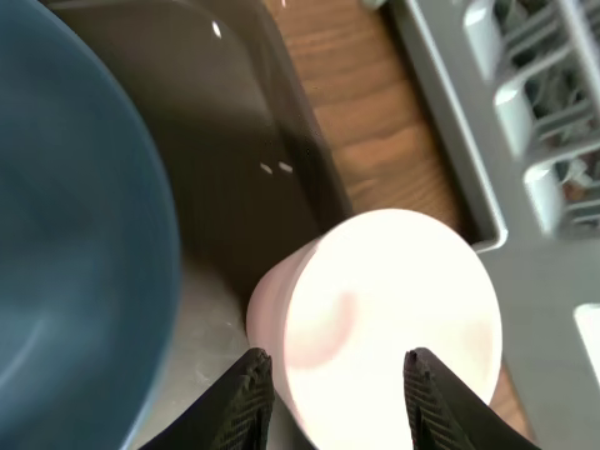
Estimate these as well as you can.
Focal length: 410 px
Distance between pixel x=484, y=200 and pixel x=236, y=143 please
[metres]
I get 0.130 metres.
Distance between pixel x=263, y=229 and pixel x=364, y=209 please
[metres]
I get 0.057 metres.
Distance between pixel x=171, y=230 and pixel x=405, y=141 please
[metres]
I get 0.151 metres.
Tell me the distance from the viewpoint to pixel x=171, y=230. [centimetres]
13.2 centimetres, roughly.
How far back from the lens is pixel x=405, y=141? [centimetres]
Somewhere near 23.2 centimetres.
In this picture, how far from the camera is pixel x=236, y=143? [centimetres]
It's roughly 19.5 centimetres from the lens.
